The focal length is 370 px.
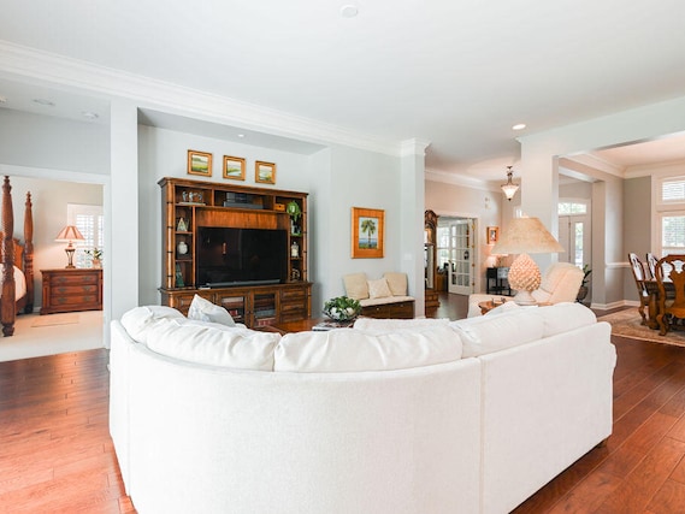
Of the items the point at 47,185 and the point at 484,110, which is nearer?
the point at 484,110

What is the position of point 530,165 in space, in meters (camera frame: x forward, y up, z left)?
(5.42, 1.34, -2.74)

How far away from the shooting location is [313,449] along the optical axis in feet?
3.71

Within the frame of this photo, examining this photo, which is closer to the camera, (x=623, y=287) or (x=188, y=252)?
(x=188, y=252)

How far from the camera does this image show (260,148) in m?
5.19

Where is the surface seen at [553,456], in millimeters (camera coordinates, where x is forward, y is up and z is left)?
(1756, -945, -994)

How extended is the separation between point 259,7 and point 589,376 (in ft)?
10.2

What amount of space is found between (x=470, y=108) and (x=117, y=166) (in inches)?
156

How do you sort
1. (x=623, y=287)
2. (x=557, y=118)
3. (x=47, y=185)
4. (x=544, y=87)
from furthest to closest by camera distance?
(x=623, y=287)
(x=47, y=185)
(x=557, y=118)
(x=544, y=87)

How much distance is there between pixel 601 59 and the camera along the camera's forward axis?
332 cm

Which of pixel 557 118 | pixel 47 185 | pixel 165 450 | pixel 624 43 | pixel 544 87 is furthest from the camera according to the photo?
pixel 47 185

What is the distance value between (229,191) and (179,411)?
383 cm

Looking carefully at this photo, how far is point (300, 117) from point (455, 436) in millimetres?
4336

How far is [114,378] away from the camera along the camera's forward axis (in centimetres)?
201

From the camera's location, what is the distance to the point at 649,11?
2.66m

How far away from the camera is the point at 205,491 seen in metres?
1.20

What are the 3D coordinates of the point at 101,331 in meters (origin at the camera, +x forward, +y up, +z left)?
(5.09, -1.04, 3.37)

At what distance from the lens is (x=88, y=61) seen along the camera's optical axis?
3.32 metres

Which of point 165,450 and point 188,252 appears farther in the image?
point 188,252

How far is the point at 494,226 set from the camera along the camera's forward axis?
9.40 meters

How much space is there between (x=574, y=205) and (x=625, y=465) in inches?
294

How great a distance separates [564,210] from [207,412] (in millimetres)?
9103

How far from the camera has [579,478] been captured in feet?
6.14
